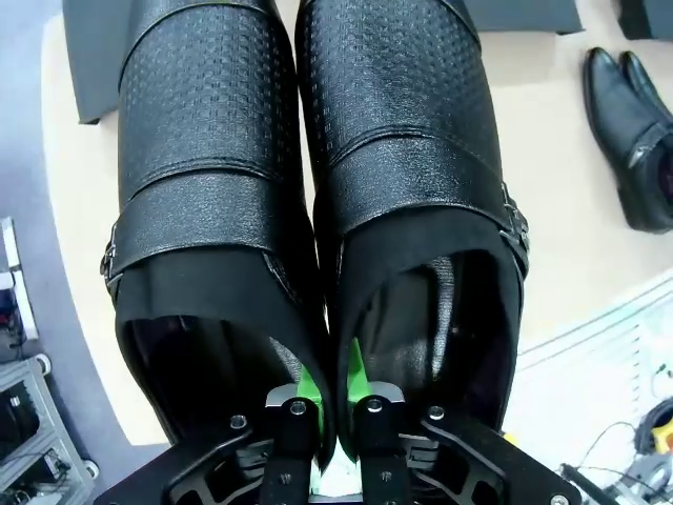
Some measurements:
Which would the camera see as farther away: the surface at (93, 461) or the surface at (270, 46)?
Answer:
surface at (93, 461)
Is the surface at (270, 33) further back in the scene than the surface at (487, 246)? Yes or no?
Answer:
yes
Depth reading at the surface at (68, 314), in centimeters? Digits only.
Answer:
125.2
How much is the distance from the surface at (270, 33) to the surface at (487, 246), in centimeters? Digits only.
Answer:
11.3
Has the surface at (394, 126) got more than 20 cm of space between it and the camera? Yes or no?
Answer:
no
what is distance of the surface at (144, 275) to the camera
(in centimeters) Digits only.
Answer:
9.8
